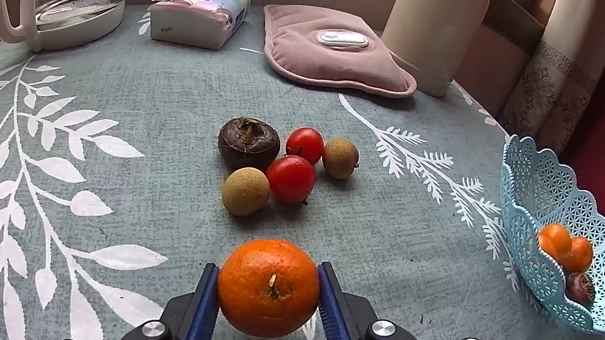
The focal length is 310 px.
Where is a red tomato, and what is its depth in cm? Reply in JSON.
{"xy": [291, 175], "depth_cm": 17.6}
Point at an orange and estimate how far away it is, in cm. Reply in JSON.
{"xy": [267, 285], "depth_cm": 10.1}
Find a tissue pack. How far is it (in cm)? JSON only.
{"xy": [201, 12], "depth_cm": 28.6}
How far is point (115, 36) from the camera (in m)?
0.317
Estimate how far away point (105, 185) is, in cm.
17.0
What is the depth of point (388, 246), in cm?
18.1
